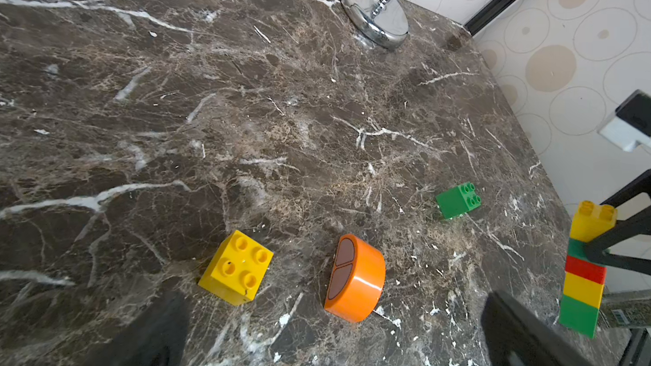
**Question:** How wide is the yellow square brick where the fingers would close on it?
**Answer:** about 3.5 cm

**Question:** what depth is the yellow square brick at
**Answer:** about 19.3 cm

